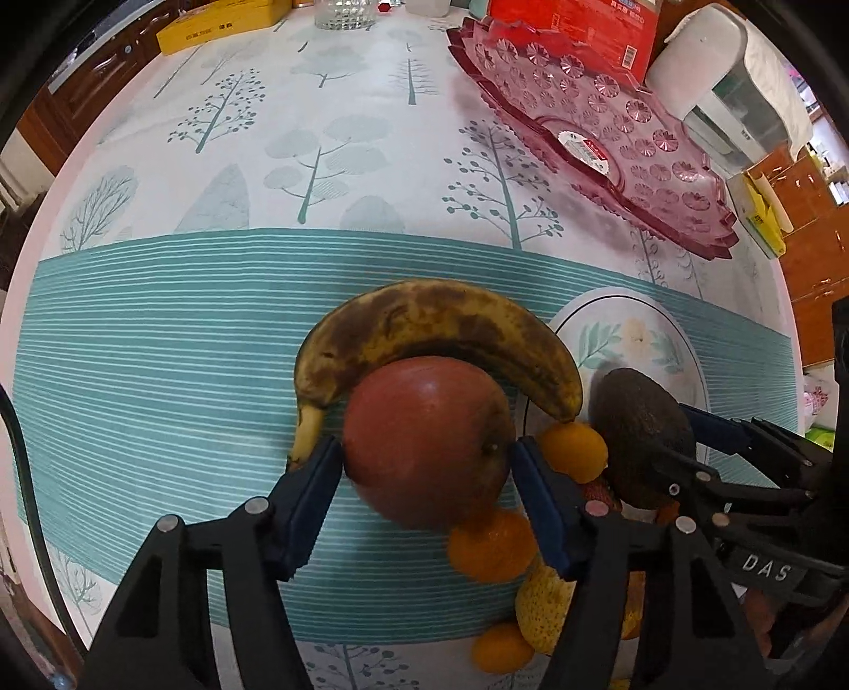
Planning a pinch grasp: is the red apple narrower than the 1 inch finger gap?
A. Yes B. No
Answer: B.
What's the spatial distance between the avocado located at (x=632, y=411) and the white plate located at (x=608, y=329)?
A. 6 inches B. 3 inches C. 1 inch
Answer: B.
